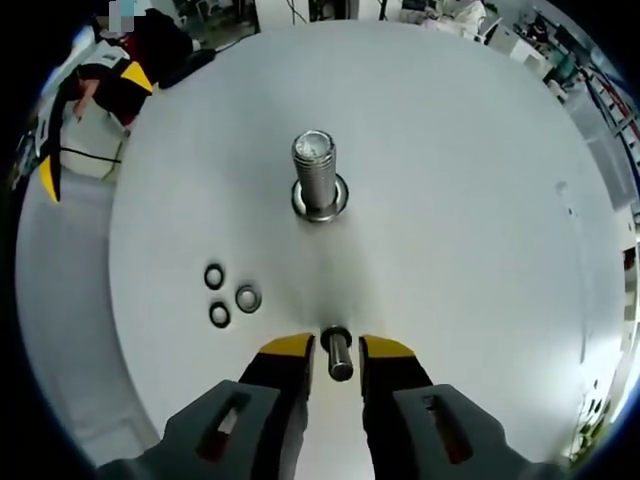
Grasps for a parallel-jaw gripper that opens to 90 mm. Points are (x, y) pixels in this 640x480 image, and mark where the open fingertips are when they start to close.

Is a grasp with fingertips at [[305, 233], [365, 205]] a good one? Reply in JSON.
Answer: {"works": false, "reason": "slips"}

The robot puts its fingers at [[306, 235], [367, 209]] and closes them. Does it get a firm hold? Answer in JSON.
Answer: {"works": false, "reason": "misses"}

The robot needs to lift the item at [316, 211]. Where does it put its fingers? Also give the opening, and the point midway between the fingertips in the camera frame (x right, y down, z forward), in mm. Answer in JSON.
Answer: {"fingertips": [[280, 178], [354, 177]], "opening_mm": 41, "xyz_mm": [-6, -37, 111]}

